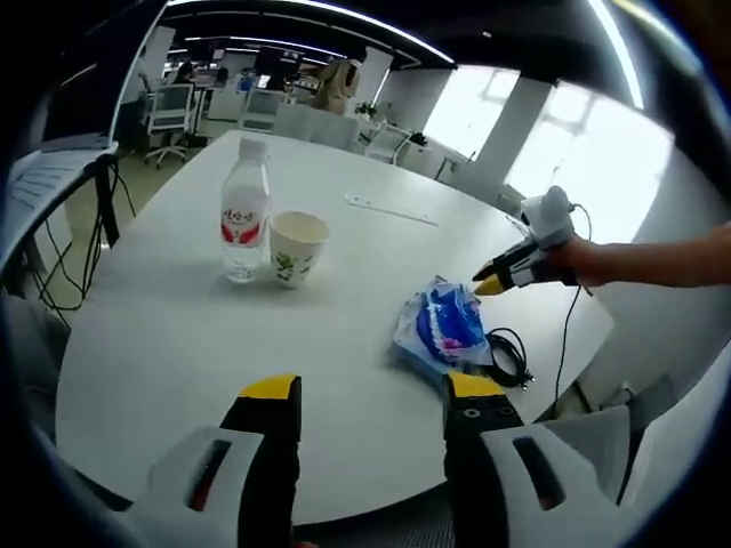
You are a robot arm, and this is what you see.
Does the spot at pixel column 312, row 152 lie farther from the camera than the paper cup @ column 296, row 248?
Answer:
yes
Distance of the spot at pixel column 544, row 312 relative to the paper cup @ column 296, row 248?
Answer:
679 millimeters
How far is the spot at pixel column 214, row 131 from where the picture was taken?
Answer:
2966 millimeters
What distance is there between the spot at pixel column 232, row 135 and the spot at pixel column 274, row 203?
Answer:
622 millimeters
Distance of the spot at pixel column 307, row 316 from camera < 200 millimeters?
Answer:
no
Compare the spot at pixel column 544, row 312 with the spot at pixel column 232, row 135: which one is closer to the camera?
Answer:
the spot at pixel column 544, row 312
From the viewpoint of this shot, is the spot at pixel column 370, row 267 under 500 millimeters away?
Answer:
yes
